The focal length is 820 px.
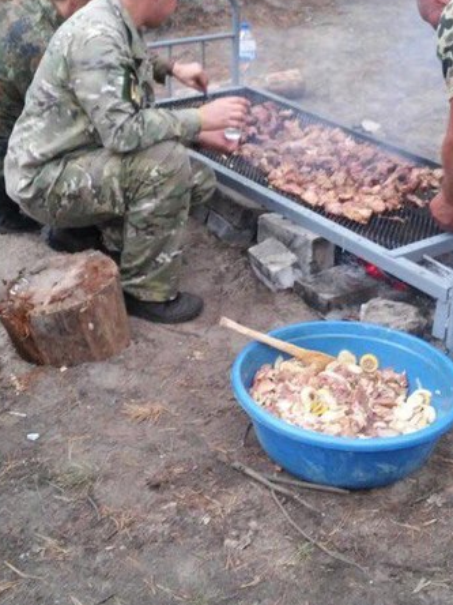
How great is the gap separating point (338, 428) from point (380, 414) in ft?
0.58

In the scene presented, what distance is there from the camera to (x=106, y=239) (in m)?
4.09

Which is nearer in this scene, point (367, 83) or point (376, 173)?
point (376, 173)

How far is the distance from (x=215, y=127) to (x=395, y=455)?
1823 mm

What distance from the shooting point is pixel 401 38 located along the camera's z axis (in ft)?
25.4

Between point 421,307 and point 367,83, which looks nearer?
point 421,307

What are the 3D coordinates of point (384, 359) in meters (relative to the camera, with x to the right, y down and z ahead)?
(0.62, 0.22, 3.21)

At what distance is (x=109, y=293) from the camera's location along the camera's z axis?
3498 millimetres

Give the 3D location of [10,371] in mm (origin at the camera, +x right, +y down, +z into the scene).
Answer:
(-921, 286, 3585)

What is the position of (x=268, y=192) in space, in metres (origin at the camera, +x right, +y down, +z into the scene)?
(0.21, -0.55, 4.08)

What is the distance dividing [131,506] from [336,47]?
5863mm

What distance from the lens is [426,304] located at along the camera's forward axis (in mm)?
3858

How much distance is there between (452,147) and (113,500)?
1.78 meters

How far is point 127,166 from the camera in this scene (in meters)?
3.70

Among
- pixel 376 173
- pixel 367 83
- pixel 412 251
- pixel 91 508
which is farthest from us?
pixel 367 83

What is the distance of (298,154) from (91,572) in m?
2.67

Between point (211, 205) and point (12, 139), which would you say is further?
point (211, 205)

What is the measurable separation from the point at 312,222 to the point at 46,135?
4.30 ft

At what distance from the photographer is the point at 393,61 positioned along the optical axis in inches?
284

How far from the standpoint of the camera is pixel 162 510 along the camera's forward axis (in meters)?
2.82

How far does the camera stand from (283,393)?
300cm

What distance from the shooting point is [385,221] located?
3861mm

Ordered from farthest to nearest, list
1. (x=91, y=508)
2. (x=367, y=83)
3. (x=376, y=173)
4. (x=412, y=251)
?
(x=367, y=83), (x=376, y=173), (x=412, y=251), (x=91, y=508)
